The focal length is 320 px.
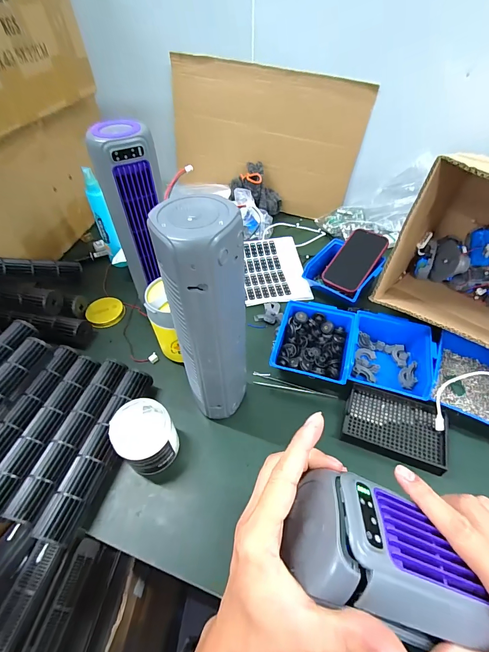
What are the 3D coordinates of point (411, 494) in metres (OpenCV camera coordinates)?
(0.128, 0.128, 0.240)

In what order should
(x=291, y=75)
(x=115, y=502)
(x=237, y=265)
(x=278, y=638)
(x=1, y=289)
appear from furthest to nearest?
(x=291, y=75), (x=1, y=289), (x=115, y=502), (x=237, y=265), (x=278, y=638)

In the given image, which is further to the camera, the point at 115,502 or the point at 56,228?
the point at 56,228

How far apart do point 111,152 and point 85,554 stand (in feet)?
3.443

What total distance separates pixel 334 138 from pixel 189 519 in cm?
78.9

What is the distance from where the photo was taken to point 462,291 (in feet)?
1.981

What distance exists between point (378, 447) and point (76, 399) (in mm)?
442

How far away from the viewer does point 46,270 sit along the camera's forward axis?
0.651 m

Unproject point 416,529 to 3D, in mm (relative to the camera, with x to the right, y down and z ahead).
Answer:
(122, 144, 223)

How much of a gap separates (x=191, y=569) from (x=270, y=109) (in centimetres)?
87.0

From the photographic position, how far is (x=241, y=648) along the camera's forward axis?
200mm

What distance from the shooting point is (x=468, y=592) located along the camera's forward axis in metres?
0.206

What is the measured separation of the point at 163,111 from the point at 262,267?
0.537m

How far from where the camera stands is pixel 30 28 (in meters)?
0.547

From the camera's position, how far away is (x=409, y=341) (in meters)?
0.536

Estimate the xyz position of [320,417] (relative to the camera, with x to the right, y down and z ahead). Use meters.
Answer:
(0.056, 0.068, 0.234)

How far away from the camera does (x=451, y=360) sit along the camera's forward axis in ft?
1.680

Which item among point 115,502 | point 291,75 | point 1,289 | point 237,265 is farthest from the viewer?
point 291,75

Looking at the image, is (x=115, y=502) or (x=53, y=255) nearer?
(x=115, y=502)

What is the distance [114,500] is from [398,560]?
0.351 m

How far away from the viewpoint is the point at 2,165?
1.912 ft

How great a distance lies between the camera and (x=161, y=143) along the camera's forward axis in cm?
89.1

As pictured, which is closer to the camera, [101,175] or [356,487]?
[356,487]
